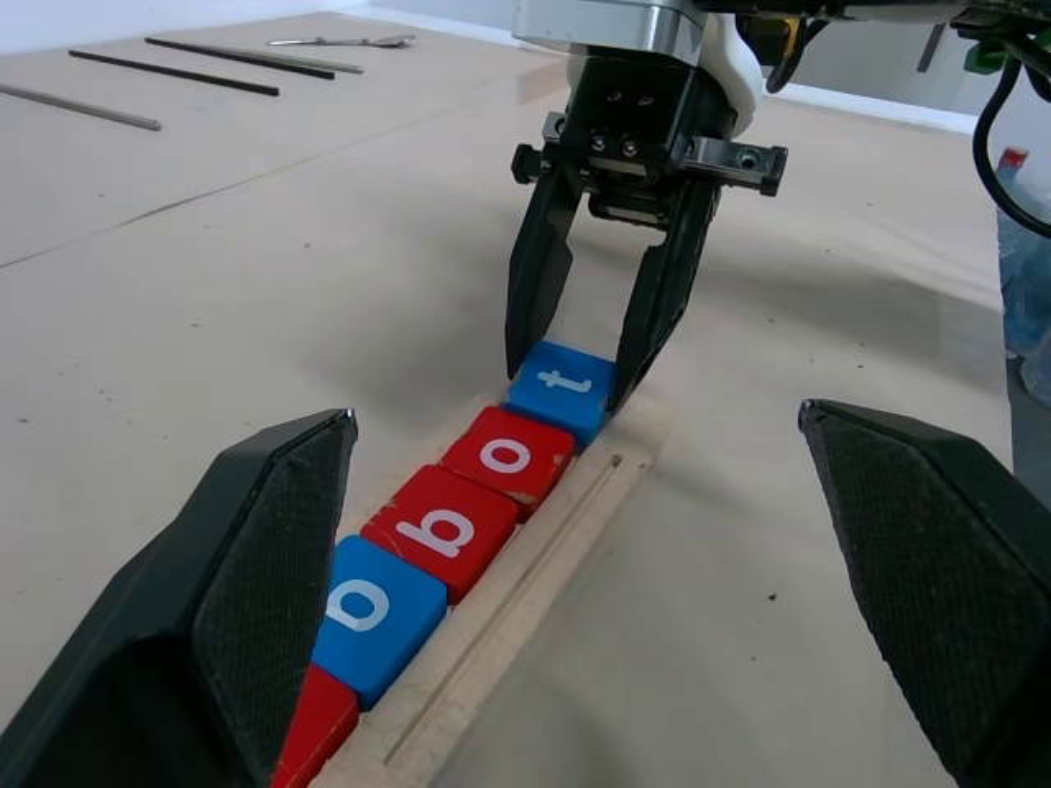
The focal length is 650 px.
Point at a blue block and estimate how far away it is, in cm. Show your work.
Position in the image: (385, 608)
Edges: (337, 676), (402, 560)
Apparent size = √((402 - 337)² + (676 - 560)²) = 133 px
Real size ≈ 3.0 cm
Distance from the camera = focal length · real size / apparent size = 650 · 3.0 / 133 = 14.7 cm
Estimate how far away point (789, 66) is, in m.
0.221
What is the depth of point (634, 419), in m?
0.224
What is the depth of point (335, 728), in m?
0.125
